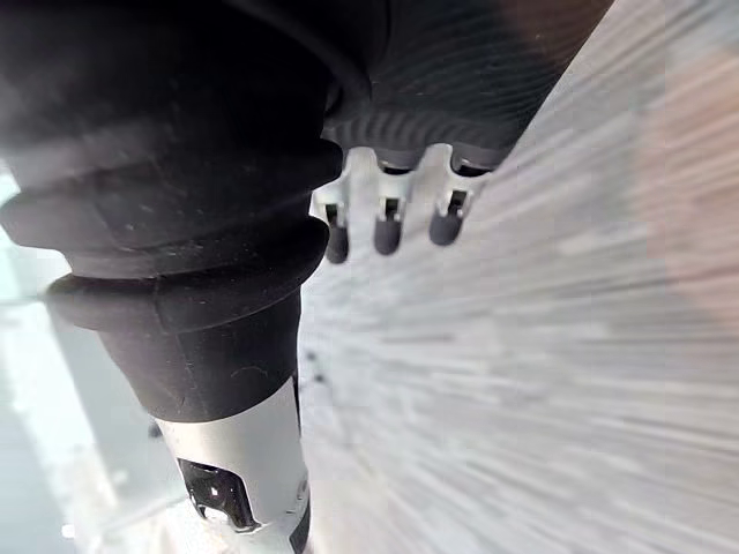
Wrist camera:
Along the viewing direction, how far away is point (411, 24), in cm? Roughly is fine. ~6 cm
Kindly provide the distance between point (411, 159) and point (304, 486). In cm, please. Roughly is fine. ~11 cm
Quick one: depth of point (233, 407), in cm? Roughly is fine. ~7 cm
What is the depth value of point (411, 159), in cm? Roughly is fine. ~12 cm
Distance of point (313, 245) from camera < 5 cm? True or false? false
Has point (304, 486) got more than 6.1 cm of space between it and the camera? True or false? true
